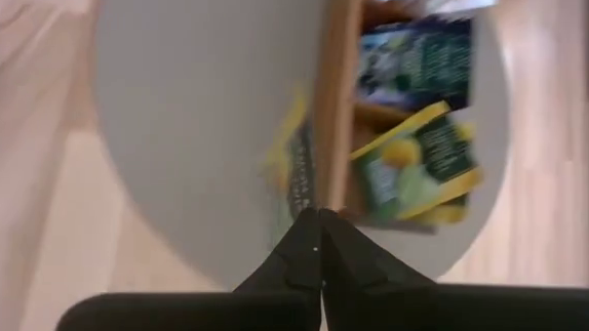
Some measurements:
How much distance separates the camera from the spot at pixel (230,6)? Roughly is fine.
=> Estimated at 25 centimeters.
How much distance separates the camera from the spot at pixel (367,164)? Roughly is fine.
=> Estimated at 22 centimeters.
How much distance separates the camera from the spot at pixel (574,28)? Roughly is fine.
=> Estimated at 40 centimeters.
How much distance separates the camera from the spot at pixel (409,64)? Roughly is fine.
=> Estimated at 24 centimeters.
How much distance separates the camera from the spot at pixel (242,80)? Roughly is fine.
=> Estimated at 25 centimeters.
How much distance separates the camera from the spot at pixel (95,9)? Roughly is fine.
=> Estimated at 22 centimeters.
